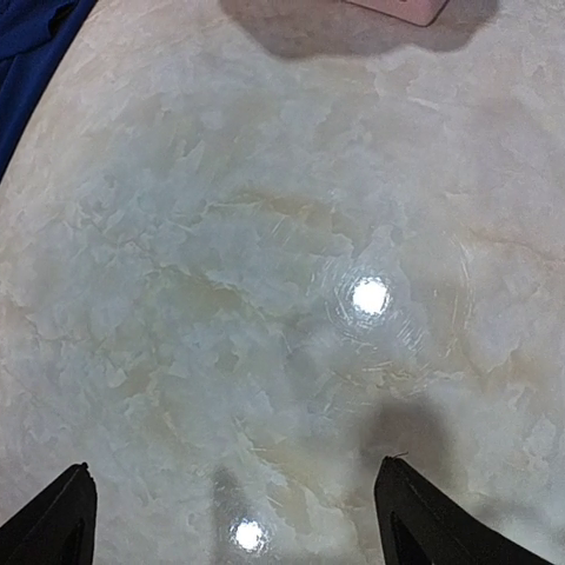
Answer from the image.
Input: How far left/right must the TCP travel to sit in line with the navy garment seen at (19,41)? Measure in centimeters.
Output: left 20.9
Input: Depth to the navy garment, please. Measure in centimeters. Digits only.
Output: 31.0
